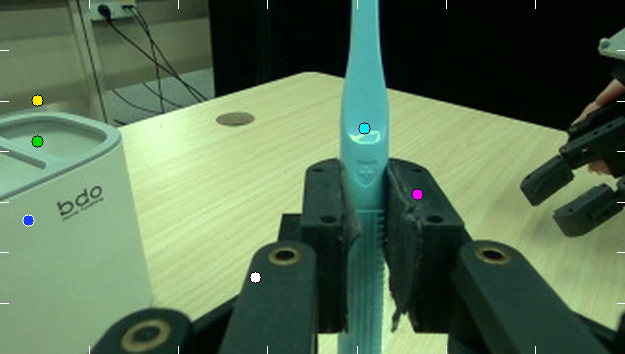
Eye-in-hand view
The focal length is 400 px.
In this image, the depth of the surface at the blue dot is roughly 16.0 centimetres.
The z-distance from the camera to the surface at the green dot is 21.4 centimetres.
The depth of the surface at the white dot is 6.5 centimetres.
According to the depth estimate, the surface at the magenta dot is 8.4 centimetres from the camera.
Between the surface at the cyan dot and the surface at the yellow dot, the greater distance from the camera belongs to the surface at the yellow dot.
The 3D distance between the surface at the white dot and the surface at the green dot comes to 20.4 centimetres.
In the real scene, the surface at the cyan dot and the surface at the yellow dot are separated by 158.6 centimetres, point to point.
